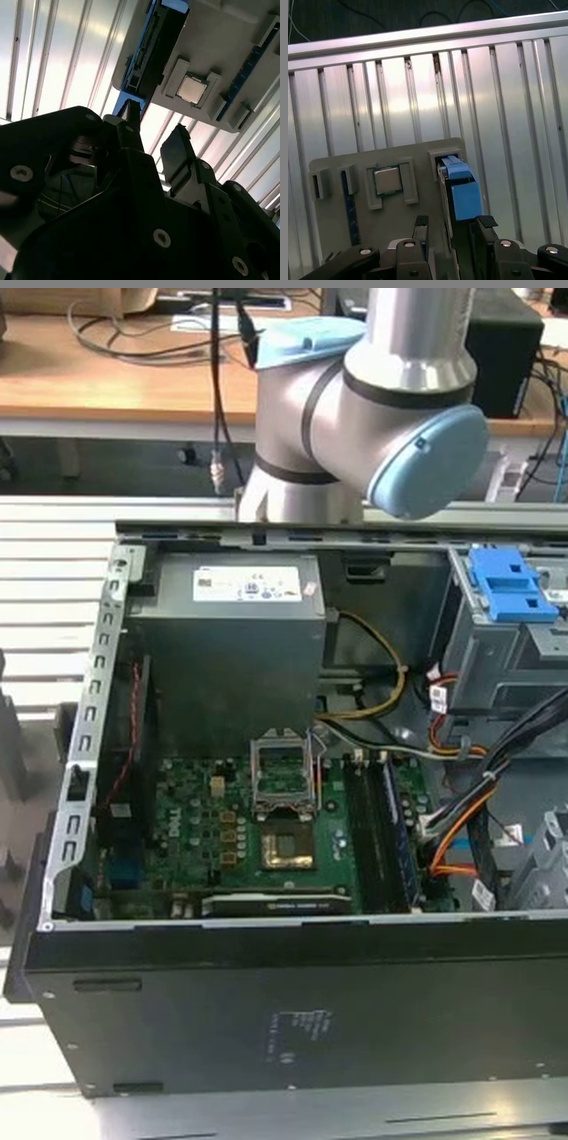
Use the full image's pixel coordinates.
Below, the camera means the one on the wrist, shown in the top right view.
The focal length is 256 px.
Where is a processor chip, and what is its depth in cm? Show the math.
Location: (387, 180)
Edge pixels: (374, 183), (400, 178)
Span in pixels = sqrt((400 - 374)^2 + (183 - 178)^2) = 26 px
Physical span: about 3.3 cm
Depth = focal length * physical span / span in pixels = 256 * 3.3 / 26 = 32.5 cm
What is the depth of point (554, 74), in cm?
36.3
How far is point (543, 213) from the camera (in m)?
0.354
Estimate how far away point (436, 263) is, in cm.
33.8
